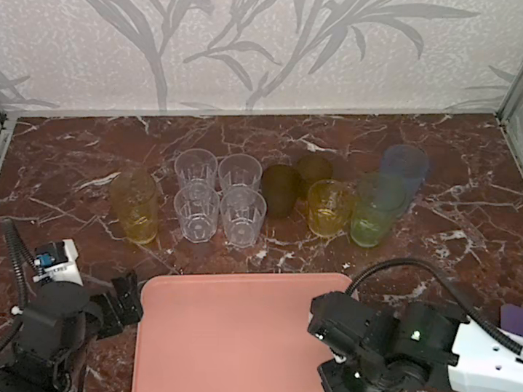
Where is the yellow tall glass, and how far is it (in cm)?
(132, 190), 108.6 cm
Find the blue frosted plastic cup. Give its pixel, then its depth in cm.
(400, 166), 100.4 cm
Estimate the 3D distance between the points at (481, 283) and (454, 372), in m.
0.509
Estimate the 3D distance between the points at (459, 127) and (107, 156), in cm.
79.8
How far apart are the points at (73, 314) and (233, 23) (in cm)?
71.8
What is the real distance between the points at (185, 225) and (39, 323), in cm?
48.9
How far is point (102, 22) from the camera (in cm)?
109.4
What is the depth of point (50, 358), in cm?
56.8
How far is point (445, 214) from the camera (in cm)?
107.3
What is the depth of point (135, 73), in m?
1.198
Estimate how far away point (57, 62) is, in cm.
117.3
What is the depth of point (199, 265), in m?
0.994
